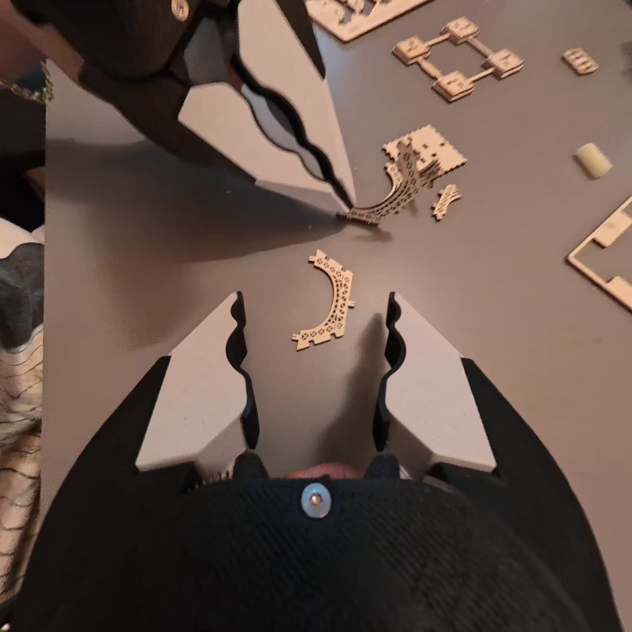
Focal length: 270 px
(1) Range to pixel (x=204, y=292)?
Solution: approx. 17.1 centimetres
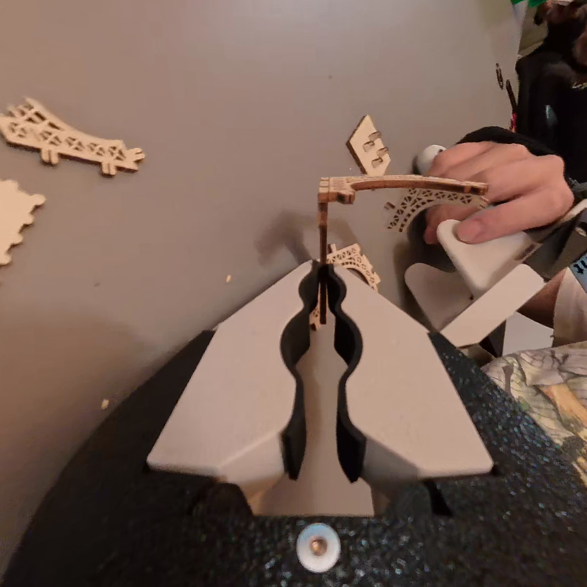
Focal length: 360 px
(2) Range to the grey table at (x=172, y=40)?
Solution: approx. 12.9 centimetres
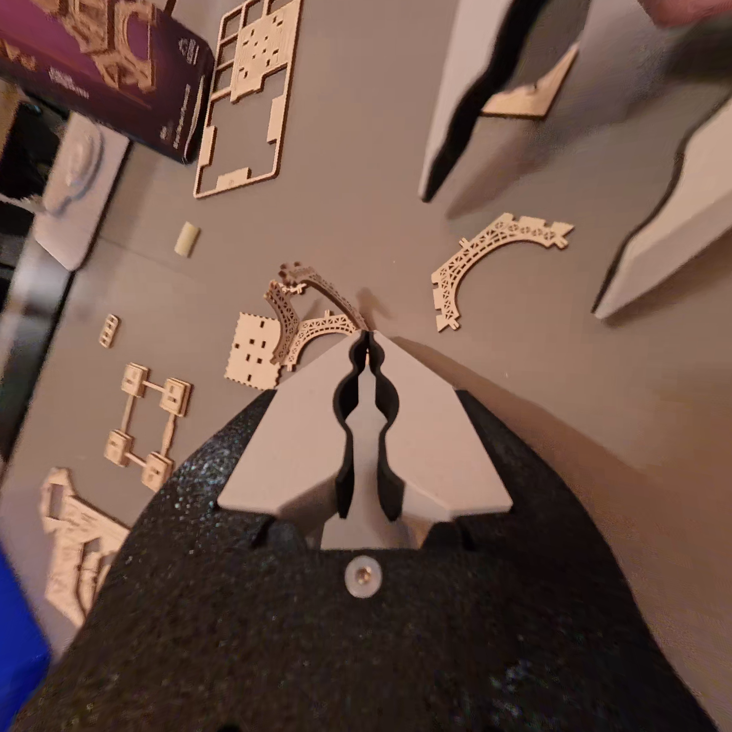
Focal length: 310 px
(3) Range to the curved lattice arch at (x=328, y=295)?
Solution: approx. 14.8 centimetres
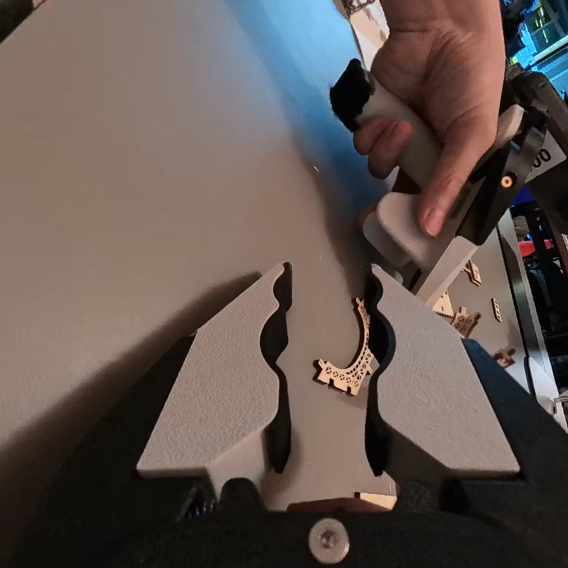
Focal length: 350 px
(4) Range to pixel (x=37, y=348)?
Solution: approx. 9.9 centimetres
